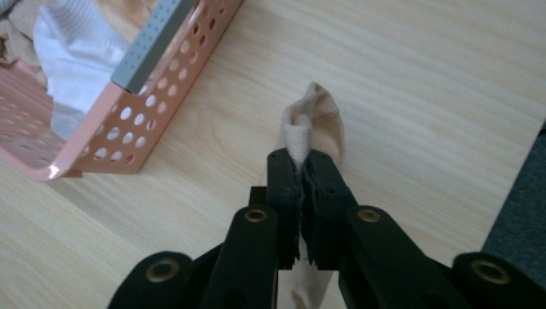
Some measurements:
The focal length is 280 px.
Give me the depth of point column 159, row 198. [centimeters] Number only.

22.2

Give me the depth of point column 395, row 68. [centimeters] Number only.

21.3

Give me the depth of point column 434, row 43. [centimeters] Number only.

21.2

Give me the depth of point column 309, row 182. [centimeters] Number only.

9.0

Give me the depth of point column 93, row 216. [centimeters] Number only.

22.7

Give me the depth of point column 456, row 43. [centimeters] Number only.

21.0

